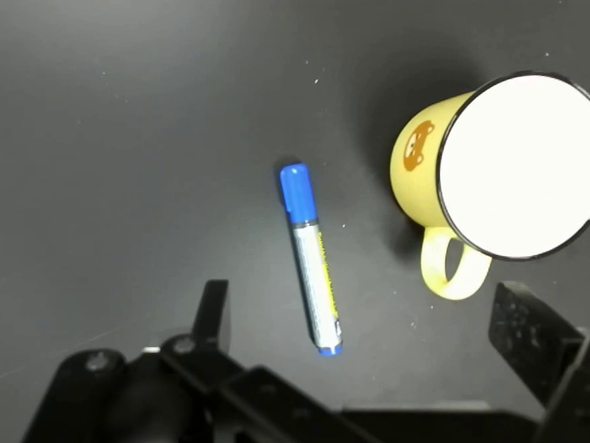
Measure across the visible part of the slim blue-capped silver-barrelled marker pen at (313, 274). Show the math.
True size ≈ 13.0 cm
Endpoints: (291, 165), (330, 355)
Size in the image = √((330 − 291)² + (355 − 165)²) = 194 px
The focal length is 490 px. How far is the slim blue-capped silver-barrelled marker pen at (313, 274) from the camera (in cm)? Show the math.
Distance from the camera = focal length × true size / size in the image = 490 × 13.0 / 194 = 32.8 cm
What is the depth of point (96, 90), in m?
0.297
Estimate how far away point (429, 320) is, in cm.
34.9
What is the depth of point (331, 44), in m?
0.310
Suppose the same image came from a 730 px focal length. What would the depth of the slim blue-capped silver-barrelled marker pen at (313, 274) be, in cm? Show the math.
Distance from the camera = focal length × true size / size in the image = 730 × 13.0 / 194 = 48.9 cm
